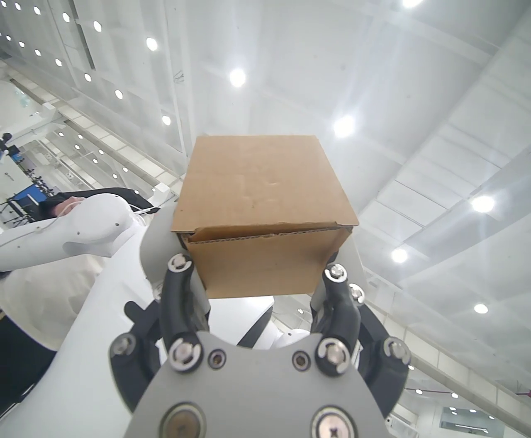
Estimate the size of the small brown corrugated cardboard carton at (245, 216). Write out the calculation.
True span ≈ 7.9 cm
Edge pixels: (174, 218), (354, 213)
Span in pixels = √((354 − 174)² + (218 − 213)²) = 180 px
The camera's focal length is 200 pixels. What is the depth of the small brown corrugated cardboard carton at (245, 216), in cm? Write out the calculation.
Depth = focal length × true span ÷ span in pixels = 200 × 7.9 ÷ 180 = 8.8 cm
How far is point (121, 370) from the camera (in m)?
0.064
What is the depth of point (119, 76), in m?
4.490
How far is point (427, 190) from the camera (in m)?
2.768
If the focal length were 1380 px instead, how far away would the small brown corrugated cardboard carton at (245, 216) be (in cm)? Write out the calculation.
Depth = focal length × true span ÷ span in pixels = 1380 × 7.9 ÷ 180 = 60.6 cm
